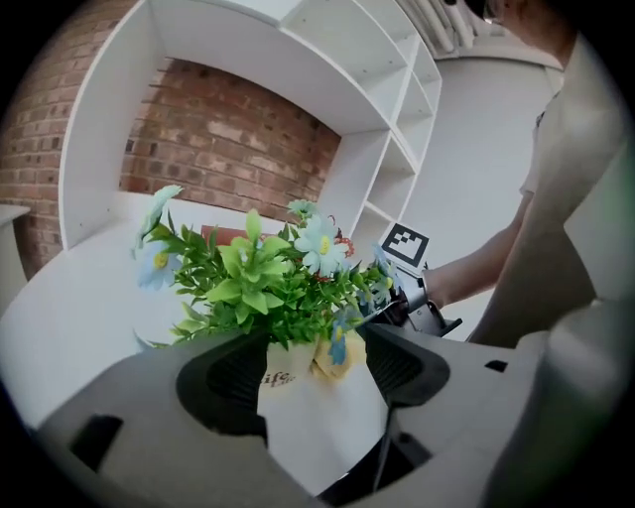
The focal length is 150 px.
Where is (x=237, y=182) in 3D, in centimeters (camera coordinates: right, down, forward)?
(-29.5, -26.1, 48.0)

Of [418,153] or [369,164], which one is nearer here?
[369,164]

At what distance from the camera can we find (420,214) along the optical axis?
810mm

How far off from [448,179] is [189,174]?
1257 mm

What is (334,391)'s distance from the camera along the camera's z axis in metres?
0.145

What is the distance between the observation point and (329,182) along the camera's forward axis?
569 mm

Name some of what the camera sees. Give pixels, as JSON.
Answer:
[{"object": "white flower pot", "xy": [322, 427]}]

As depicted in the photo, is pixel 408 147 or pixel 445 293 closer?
pixel 445 293

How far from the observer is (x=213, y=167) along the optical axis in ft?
1.348

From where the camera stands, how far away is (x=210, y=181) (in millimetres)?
425

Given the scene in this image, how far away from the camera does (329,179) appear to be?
571 millimetres

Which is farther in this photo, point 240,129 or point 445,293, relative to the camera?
point 240,129

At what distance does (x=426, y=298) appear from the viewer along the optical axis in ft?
0.486

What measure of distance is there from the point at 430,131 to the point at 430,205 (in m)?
0.426

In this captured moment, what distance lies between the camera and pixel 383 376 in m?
0.066

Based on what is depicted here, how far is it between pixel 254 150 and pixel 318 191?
34.3 centimetres

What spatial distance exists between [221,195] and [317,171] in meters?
0.418

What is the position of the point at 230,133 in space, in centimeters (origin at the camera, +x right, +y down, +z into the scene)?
(-29.9, -41.0, 38.7)
